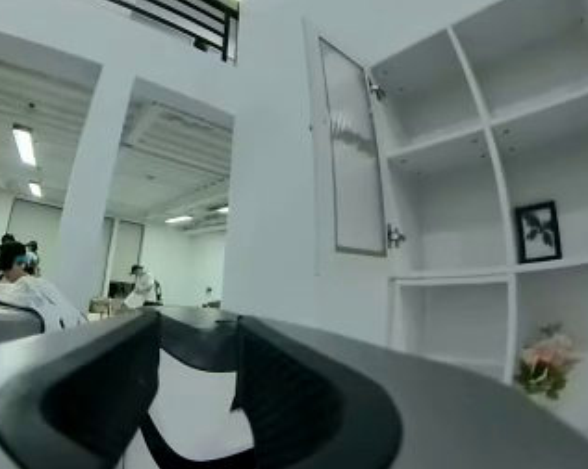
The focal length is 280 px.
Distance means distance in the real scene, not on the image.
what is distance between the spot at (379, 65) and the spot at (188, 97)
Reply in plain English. About 1.27 m apart.
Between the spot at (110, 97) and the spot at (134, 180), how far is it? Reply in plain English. About 2.86 m, straight-line.
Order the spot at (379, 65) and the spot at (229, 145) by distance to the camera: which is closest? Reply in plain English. Closer: the spot at (379, 65)
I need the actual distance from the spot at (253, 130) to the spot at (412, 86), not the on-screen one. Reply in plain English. 1.03 m
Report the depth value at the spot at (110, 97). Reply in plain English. Somewhere near 1.19 m.
